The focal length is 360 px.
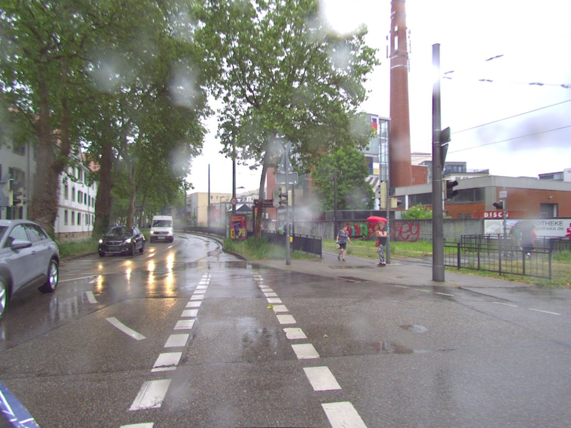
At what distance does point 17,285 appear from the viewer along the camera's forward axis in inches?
242

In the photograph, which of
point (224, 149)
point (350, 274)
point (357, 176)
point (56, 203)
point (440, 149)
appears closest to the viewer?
point (440, 149)

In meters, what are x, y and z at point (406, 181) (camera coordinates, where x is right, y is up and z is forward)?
(19.18, 5.11, 56.83)

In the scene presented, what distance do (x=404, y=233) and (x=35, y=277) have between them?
24194 mm

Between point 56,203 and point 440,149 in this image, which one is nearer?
point 440,149

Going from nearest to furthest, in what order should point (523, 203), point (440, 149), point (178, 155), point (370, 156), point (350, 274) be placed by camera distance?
point (440, 149), point (350, 274), point (178, 155), point (523, 203), point (370, 156)

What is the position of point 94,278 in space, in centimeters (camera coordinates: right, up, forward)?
(-546, -180, 1011)

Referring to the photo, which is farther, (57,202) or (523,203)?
(523,203)

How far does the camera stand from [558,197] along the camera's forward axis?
30.5m

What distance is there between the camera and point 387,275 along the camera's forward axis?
11.2 m

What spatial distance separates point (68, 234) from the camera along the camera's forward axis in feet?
140

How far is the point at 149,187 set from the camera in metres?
38.9

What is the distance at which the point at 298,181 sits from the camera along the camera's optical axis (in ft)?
47.7

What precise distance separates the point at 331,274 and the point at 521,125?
1335 cm

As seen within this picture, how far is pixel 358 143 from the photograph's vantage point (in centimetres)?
1783

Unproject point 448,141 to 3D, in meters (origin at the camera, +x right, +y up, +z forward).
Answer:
(4.64, 2.01, 10.21)

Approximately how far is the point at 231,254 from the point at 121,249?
5728 mm

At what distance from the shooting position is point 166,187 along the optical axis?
135ft

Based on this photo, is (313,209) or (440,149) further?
(313,209)

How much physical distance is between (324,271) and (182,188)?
1245 inches

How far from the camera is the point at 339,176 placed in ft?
161

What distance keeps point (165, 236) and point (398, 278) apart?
1038 inches

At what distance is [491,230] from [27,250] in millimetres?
24179
